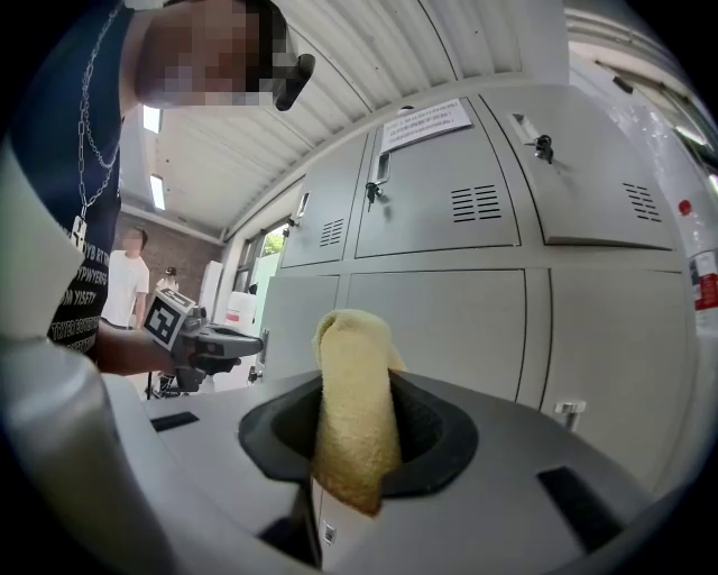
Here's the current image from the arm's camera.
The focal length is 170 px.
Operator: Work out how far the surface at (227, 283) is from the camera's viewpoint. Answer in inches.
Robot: 131.9
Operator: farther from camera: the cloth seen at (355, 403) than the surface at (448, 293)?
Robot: Nope
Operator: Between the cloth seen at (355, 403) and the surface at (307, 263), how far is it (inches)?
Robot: 14.9
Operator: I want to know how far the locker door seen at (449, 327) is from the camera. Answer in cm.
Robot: 19.4
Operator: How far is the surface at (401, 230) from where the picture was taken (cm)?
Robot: 27.2
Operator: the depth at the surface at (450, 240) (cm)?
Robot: 21.9
